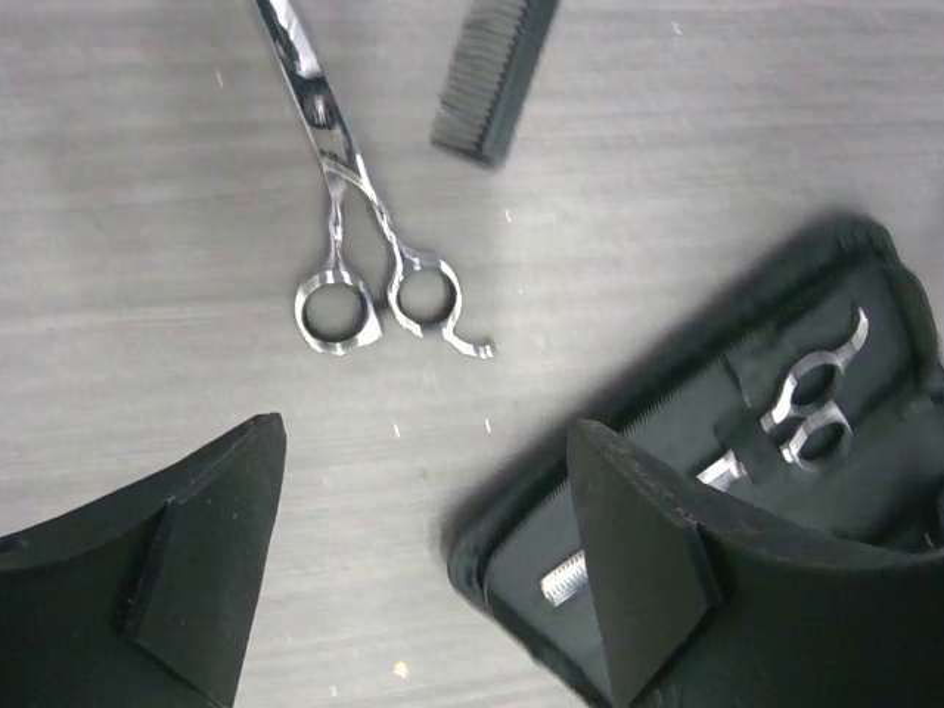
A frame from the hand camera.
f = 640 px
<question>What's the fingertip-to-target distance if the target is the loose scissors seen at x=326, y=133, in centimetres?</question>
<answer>The fingertips are 9.8 cm from the loose scissors seen at x=326, y=133.</answer>
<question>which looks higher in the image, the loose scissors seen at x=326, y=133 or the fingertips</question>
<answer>In the image, the loose scissors seen at x=326, y=133 appears higher than the fingertips.</answer>
